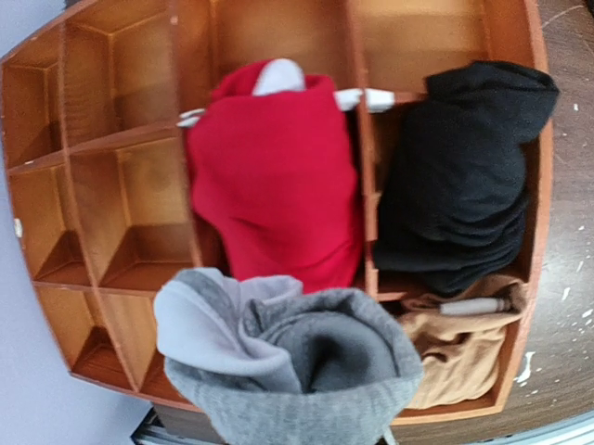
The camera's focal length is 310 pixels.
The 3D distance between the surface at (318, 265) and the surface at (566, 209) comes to 0.172 m.
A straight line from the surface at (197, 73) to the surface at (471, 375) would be 0.214 m long.
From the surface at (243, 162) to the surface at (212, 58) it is 0.099 m.
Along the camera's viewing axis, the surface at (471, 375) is 0.138 m out.
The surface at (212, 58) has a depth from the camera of 0.156 m.
